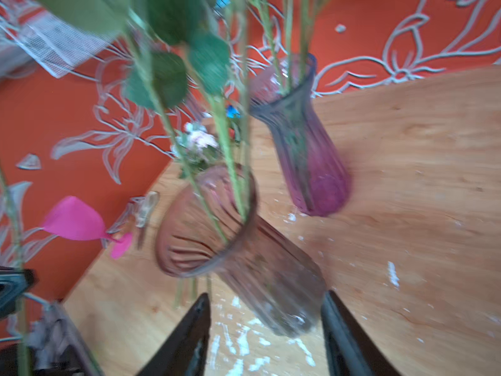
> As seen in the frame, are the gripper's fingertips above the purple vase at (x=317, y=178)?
no
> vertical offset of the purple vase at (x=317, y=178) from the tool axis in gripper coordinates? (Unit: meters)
0.048m down
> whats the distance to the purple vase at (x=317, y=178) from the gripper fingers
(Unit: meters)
0.244m
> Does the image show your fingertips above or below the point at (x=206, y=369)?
above
